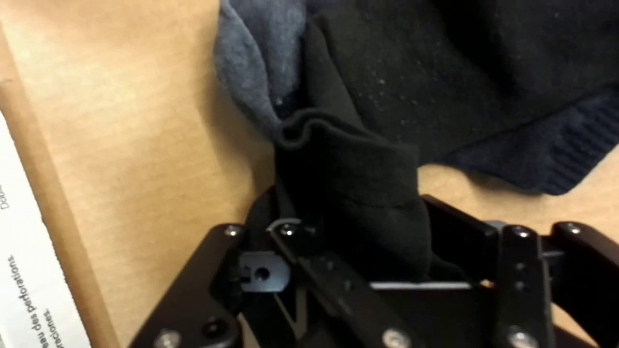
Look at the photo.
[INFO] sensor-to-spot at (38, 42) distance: 17.1 cm
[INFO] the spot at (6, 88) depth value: 17.7 cm
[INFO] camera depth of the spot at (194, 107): 16.8 cm
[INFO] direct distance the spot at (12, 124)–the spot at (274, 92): 13.9 cm
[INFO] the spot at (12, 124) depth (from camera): 18.0 cm
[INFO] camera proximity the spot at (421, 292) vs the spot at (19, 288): The spot at (421, 292)
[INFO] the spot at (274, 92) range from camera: 15.0 cm
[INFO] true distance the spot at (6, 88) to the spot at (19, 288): 9.9 cm
